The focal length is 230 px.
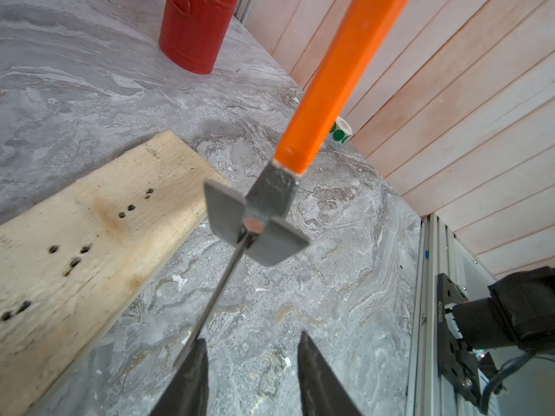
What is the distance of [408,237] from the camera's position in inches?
19.38

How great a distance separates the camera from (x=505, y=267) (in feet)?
2.072

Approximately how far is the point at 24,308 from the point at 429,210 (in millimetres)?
749

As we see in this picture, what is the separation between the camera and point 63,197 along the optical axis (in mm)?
140

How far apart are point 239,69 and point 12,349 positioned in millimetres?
474

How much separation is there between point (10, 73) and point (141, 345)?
26.6cm

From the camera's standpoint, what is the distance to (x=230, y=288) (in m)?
0.218

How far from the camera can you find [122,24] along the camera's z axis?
0.323m

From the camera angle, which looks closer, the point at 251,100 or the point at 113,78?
the point at 113,78

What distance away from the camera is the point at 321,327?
258mm

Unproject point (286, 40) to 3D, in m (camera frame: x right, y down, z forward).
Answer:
(0.019, -0.407, 0.618)

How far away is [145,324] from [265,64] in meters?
0.538

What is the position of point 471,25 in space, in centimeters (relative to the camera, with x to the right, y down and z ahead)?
(35.7, -31.7, 48.3)

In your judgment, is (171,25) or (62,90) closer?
(62,90)

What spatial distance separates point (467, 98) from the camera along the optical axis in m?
0.528

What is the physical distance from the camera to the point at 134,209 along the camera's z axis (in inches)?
6.42

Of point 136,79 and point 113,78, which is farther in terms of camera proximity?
point 136,79
